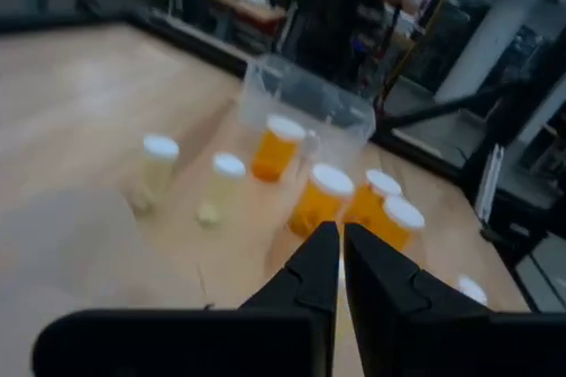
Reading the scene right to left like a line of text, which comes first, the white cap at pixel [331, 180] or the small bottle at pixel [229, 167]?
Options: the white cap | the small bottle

the white cap

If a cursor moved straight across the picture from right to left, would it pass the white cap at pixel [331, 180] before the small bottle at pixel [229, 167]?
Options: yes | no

yes

